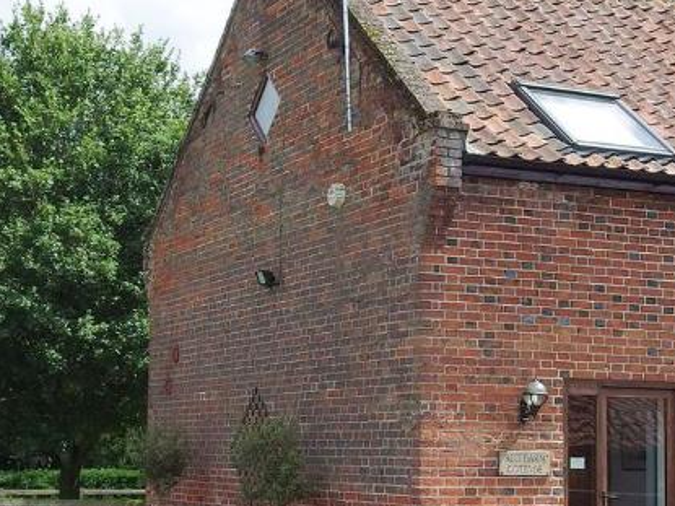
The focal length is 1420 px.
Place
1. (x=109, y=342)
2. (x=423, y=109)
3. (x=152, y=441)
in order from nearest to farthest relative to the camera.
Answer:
1. (x=423, y=109)
2. (x=152, y=441)
3. (x=109, y=342)

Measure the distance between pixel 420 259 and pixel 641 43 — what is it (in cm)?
546

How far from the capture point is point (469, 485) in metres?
12.1

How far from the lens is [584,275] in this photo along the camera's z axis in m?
12.7

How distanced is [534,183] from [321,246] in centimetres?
248

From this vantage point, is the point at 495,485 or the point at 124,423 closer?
the point at 495,485

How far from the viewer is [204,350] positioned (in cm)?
1691

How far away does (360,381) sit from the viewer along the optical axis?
42.7ft

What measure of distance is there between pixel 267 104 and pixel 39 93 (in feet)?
39.5

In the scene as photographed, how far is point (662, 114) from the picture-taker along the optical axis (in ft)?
47.0

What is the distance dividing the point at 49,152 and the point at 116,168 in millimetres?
1318

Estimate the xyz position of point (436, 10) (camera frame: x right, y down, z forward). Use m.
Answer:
(1.05, -2.57, 14.95)

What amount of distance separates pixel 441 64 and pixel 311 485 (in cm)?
420

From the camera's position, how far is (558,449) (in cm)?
1246

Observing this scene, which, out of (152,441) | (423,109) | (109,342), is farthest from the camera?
(109,342)

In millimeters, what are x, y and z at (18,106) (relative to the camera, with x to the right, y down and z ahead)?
(-5873, -2694, 25981)

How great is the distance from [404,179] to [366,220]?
0.85 metres

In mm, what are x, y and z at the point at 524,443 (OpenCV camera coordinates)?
(1594, 1616, 12327)

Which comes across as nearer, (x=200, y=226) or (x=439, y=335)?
(x=439, y=335)

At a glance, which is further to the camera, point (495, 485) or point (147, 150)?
point (147, 150)

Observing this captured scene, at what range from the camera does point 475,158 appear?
39.5ft

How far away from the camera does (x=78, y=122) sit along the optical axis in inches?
1028

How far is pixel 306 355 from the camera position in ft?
46.6
